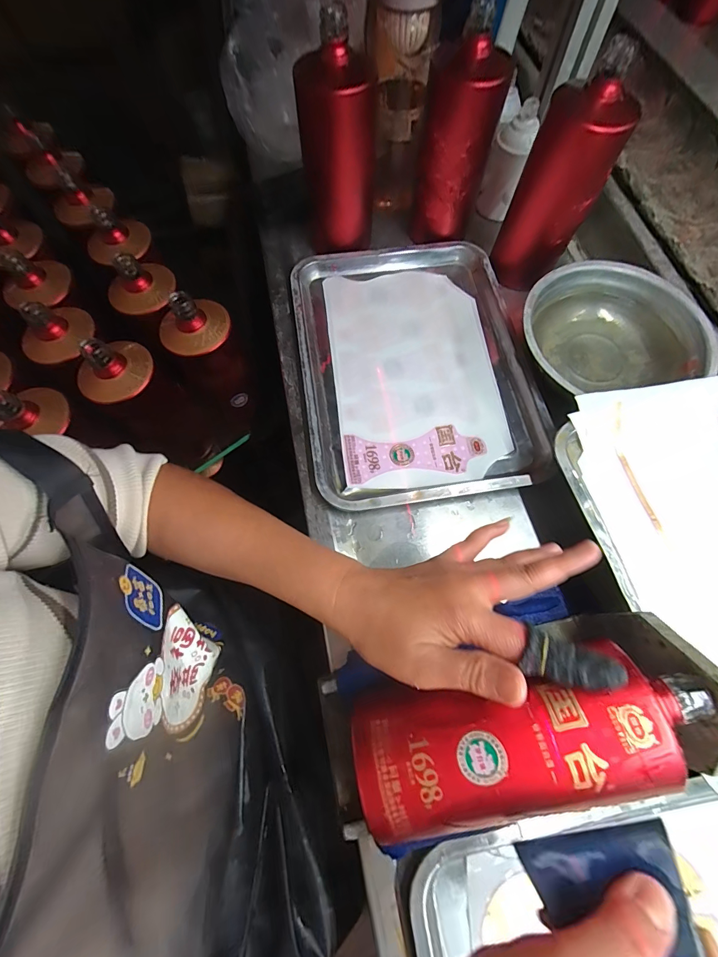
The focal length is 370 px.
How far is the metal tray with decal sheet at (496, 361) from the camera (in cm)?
43.5
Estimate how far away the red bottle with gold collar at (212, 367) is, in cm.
48.7
